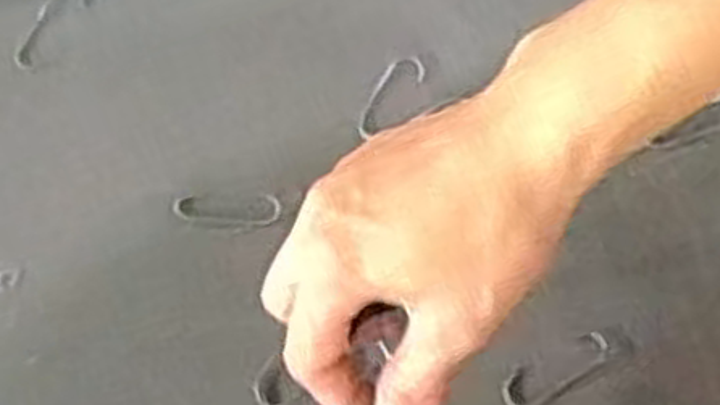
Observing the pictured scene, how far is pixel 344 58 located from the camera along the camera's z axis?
498mm

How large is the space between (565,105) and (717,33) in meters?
0.043

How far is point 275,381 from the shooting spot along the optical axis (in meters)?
0.443

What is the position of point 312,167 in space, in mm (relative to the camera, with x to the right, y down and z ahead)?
(-19, -14, 482)

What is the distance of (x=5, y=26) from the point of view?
50.3cm

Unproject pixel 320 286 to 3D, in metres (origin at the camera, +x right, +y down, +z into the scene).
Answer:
(-0.012, 0.025, 0.361)

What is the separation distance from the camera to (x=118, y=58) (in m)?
0.500

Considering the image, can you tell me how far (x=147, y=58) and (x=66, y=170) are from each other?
61 millimetres

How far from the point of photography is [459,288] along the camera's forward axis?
34.8 cm

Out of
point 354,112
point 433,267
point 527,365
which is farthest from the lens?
point 354,112

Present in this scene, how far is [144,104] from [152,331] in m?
0.099

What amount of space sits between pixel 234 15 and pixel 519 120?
20.3 centimetres

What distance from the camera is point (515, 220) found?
34.1cm

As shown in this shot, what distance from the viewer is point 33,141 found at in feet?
1.583

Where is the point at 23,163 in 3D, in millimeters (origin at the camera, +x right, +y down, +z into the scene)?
(-136, -16, 478)

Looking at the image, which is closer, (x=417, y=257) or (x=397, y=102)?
(x=417, y=257)

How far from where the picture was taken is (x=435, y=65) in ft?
1.630

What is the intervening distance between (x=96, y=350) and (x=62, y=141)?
0.297ft

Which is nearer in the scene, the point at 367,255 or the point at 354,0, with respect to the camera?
the point at 367,255

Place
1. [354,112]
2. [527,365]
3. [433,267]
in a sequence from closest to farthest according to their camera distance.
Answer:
1. [433,267]
2. [527,365]
3. [354,112]

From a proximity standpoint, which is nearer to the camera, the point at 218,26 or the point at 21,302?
the point at 21,302

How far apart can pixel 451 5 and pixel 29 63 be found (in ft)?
0.589

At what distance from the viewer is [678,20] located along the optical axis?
0.322m
